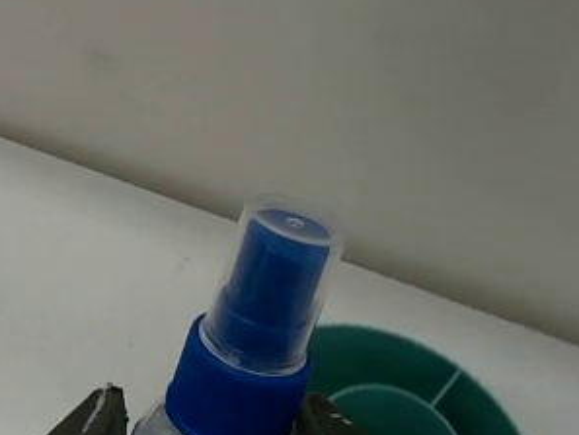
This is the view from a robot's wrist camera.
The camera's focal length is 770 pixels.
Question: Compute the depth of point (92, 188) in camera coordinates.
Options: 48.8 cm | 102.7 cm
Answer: 48.8 cm

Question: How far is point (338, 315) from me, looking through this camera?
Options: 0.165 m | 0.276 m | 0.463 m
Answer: 0.463 m

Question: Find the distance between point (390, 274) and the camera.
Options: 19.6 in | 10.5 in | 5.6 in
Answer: 19.6 in

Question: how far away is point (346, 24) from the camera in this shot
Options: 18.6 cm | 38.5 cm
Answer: 38.5 cm

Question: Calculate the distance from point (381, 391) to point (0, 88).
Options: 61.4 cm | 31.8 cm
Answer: 31.8 cm

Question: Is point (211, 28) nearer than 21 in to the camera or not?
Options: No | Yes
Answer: Yes

